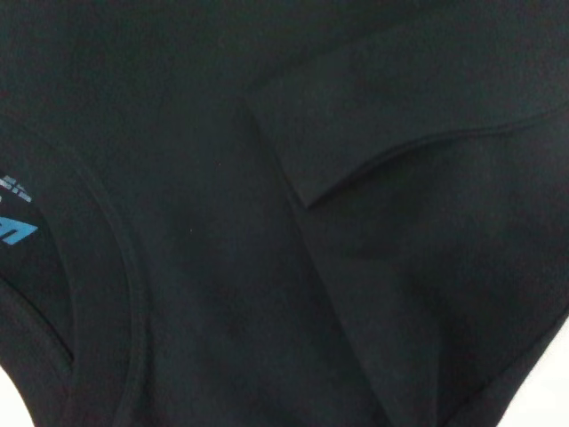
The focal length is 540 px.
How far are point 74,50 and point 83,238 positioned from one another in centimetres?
8.2

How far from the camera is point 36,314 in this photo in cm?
22.6

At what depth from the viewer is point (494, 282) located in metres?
0.199

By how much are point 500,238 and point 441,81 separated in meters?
0.065

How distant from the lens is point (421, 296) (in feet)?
0.664

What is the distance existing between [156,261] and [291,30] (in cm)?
10.9

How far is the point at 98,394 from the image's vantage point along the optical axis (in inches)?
8.60

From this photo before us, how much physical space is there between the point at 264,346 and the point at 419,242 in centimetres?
7.2

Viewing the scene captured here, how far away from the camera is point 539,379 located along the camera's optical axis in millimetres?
197

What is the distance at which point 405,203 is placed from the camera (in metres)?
0.206

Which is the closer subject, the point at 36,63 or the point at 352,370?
the point at 352,370

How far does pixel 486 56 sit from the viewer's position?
20.9 centimetres

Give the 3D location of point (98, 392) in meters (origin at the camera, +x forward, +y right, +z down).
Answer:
(0.218, -0.077, 0.072)

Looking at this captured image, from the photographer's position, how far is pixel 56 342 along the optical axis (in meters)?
0.224

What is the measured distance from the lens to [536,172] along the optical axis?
0.665 feet

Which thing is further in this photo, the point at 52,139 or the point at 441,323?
the point at 52,139

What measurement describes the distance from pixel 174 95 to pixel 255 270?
0.268 ft

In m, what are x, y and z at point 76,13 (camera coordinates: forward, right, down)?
(0.237, -0.093, -0.087)

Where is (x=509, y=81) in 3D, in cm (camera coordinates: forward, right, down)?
(20.7, 8.4, -5.1)

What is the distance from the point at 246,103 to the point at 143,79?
0.046 m
